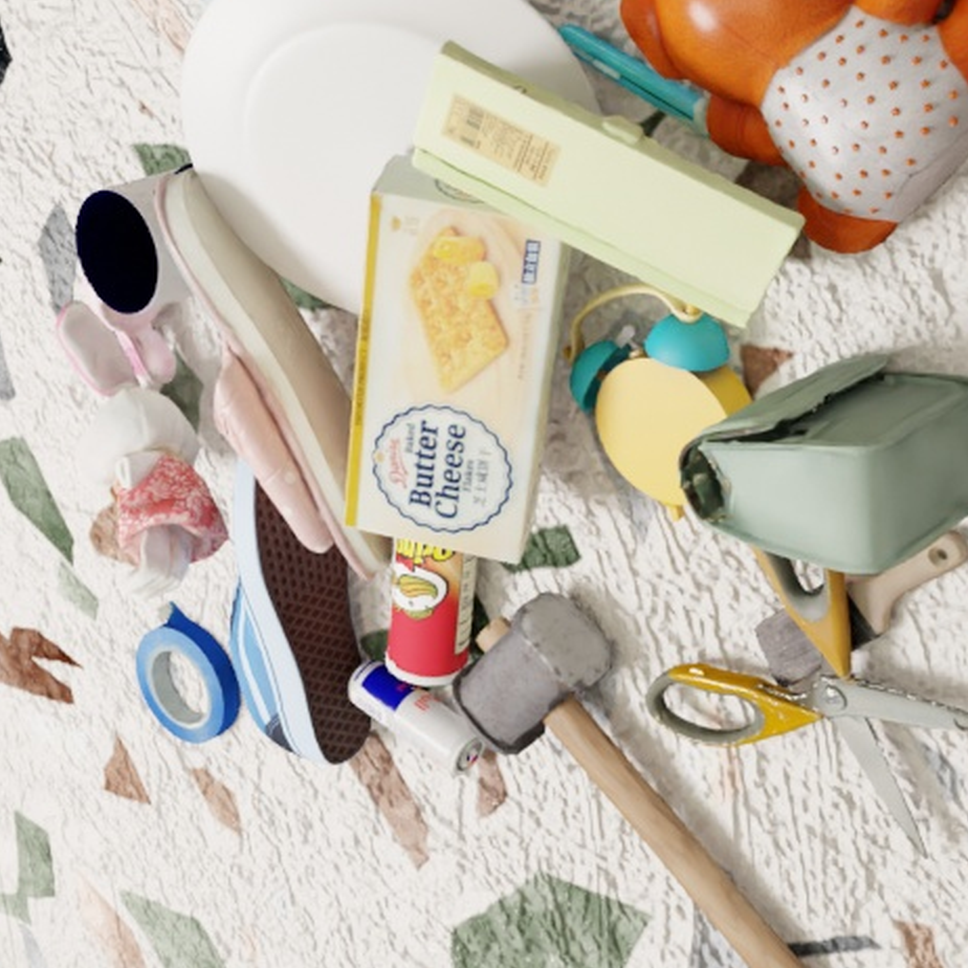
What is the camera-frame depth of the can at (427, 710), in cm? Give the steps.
Edge pixels: (352, 674), (481, 757)
Actual size parallel to the image plane ≈ 9.8 cm
Size in pixels = √((481 - 352)² + (757 - 674)²) = 153 px
Focal length ≈ 1920 px
Depth = focal length × actual size / size in pixels = 1920 × 9.8 / 153 = 123.0 cm
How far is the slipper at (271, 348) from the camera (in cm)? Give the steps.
Edge pixels: (168, 174), (385, 562)
Actual size parallel to the image plane ≈ 26.2 cm
Size in pixels = √((385 - 168)² + (562 - 174)²) = 445 px
Depth = focal length × actual size / size in pixels = 1920 × 26.2 / 445 = 113.0 cm
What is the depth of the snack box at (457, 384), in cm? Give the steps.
Edge pixels: (465, 196), (421, 545)
Actual size parallel to the image plane ≈ 18.9 cm
Size in pixels = √((465 - 421)² + (545 - 196)²) = 352 px
Depth = focal length × actual size / size in pixels = 1920 × 18.9 / 352 = 103.1 cm
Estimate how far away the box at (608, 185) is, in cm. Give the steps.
Edge pixels: (425, 96), (779, 272)
Actual size parallel to the image plane ≈ 19.0 cm
Size in pixels = √((779 - 425)² + (272 - 96)²) = 395 px
Depth = focal length × actual size / size in pixels = 1920 × 19.0 / 395 = 92.4 cm
